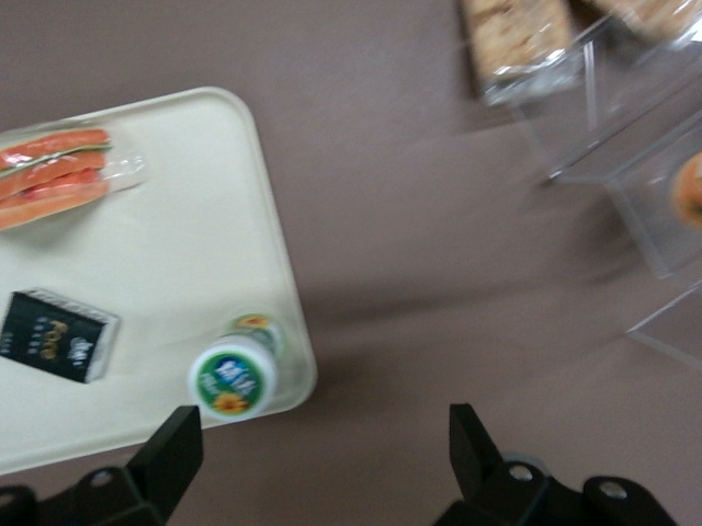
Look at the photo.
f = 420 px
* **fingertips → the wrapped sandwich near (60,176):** 269 millimetres
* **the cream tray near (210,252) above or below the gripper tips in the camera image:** above
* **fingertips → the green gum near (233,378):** 139 millimetres
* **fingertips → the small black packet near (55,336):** 276 millimetres
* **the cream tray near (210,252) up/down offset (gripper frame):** up 38 millimetres
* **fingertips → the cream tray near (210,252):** 227 millimetres
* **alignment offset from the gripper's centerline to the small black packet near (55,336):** left 221 millimetres; down 24 millimetres
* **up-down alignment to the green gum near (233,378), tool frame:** down 36 millimetres
